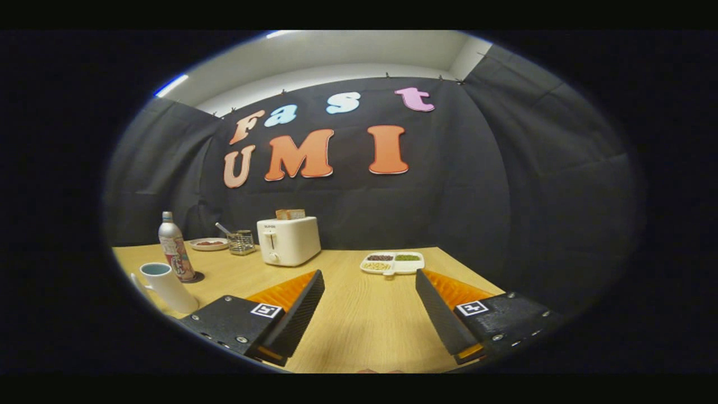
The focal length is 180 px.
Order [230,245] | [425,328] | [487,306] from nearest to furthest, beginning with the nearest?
[487,306] < [425,328] < [230,245]

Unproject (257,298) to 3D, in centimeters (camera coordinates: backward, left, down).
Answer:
(-9.1, 6.7, 6.5)

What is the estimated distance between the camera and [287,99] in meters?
0.81

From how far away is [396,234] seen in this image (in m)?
0.71

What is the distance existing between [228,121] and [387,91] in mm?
1077

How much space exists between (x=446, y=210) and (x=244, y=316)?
0.73m

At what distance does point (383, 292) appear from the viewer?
0.30 metres

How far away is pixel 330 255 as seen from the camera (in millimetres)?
591

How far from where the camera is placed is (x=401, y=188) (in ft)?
2.34

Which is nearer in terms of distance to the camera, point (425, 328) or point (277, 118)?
point (425, 328)

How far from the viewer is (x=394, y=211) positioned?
716 millimetres

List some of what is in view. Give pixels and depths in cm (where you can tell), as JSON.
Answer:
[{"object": "slim bottle", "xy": [174, 247]}, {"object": "small plate", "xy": [208, 244]}, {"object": "white cup", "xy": [166, 287]}, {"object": "glass holder", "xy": [242, 242]}, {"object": "white toaster", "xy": [288, 240], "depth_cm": 42.9}, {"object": "dark round coaster", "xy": [196, 279]}]

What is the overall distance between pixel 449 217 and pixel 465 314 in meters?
0.68

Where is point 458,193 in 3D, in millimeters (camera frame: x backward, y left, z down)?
(-666, -384, -72)

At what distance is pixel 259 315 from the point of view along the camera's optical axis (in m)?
0.07

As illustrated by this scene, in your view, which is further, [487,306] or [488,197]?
[488,197]

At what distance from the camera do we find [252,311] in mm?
67

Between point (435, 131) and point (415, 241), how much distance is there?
1.799ft
